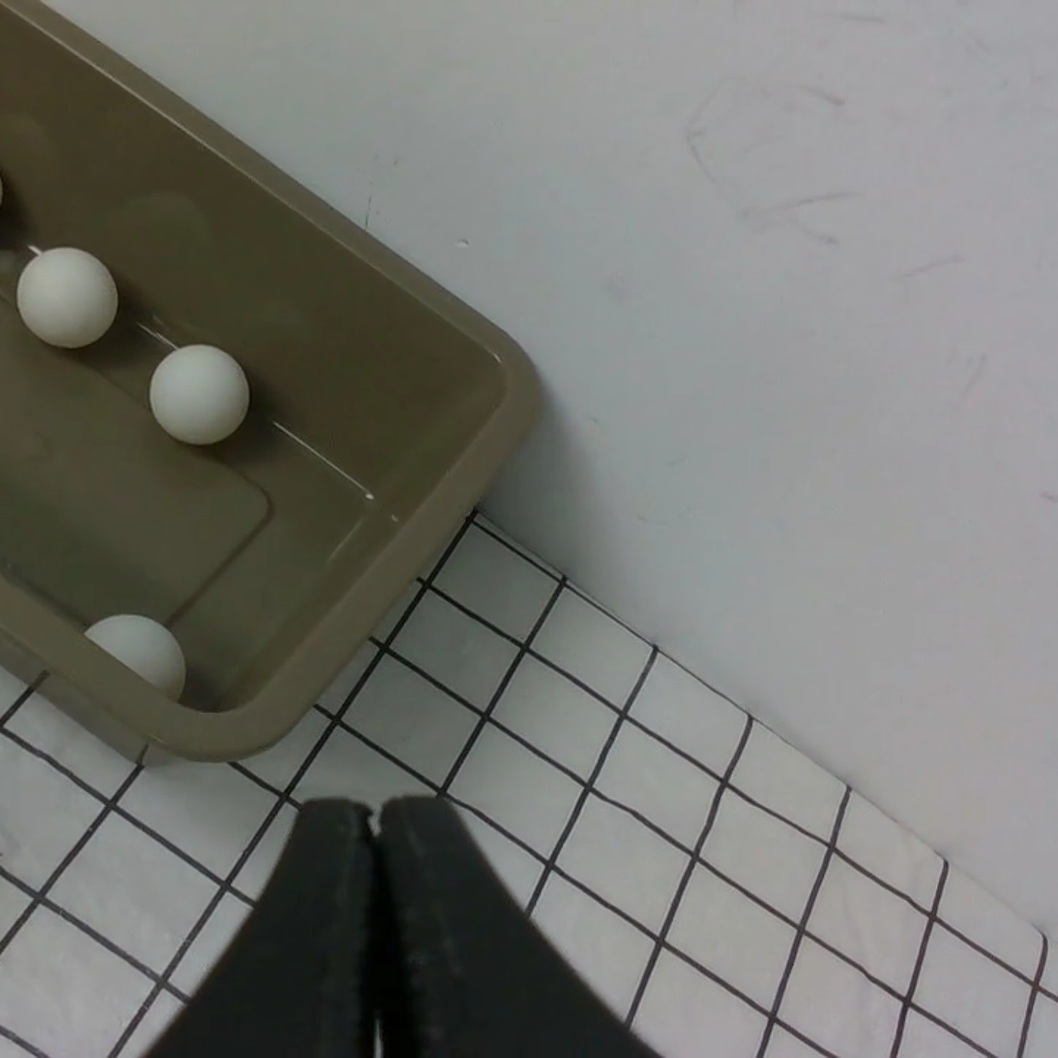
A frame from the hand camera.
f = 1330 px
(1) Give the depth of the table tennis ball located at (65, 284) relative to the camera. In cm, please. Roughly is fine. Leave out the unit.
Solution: 54
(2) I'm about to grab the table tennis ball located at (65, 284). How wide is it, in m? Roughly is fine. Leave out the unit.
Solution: 0.04
